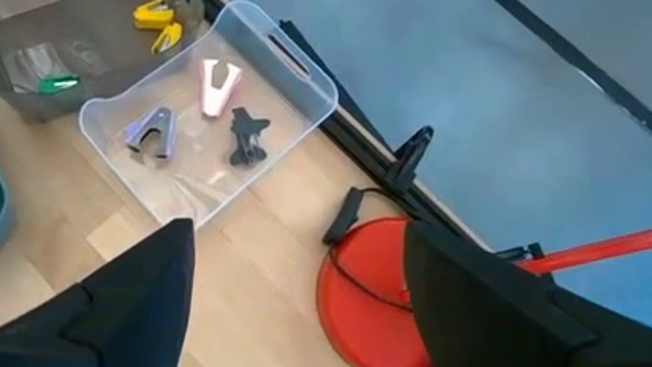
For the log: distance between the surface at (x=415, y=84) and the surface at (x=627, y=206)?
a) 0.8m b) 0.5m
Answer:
a) 0.8m
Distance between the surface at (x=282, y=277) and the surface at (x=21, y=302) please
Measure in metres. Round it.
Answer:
0.2m
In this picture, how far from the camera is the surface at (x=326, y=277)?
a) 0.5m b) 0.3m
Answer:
a) 0.5m
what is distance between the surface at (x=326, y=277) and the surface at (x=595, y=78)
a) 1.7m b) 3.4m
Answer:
a) 1.7m
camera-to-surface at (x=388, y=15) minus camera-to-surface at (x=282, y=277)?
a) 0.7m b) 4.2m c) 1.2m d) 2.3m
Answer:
c) 1.2m
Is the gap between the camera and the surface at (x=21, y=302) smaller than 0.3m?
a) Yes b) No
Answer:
b) No
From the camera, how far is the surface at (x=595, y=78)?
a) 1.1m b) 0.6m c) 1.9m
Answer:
c) 1.9m
